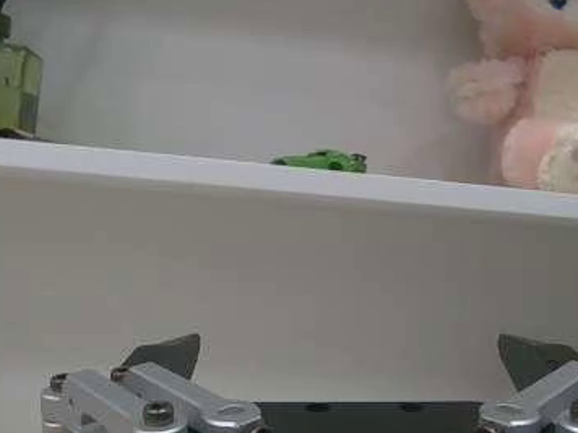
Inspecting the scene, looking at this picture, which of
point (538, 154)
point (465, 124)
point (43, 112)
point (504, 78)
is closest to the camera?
point (538, 154)

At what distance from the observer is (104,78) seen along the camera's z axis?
66.7cm

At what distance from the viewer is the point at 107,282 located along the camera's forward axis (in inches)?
26.22

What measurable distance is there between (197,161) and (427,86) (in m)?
0.359

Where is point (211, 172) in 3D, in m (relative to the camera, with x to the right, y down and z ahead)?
(-0.052, -0.030, 0.440)

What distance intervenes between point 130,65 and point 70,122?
3.34 inches

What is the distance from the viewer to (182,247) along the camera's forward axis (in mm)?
673

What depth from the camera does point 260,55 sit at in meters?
0.684

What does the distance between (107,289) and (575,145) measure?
46.4cm

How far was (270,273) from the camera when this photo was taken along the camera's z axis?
0.684 m

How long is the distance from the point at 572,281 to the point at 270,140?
381 mm

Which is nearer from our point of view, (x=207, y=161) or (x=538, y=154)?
(x=207, y=161)

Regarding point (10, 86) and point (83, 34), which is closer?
point (10, 86)

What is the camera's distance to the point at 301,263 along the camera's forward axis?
2.254ft

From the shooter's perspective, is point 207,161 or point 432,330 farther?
point 432,330

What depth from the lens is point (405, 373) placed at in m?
0.701

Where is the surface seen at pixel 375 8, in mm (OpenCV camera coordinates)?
(96, -230, 698)

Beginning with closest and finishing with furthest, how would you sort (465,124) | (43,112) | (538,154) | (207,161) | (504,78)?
(207,161)
(538,154)
(504,78)
(43,112)
(465,124)

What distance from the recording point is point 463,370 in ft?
2.324

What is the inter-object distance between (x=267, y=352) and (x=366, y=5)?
392 mm

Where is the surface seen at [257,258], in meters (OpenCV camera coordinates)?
(-0.033, 0.044, 0.682)

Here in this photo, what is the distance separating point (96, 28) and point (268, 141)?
0.212 metres

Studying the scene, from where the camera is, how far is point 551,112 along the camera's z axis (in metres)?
0.572
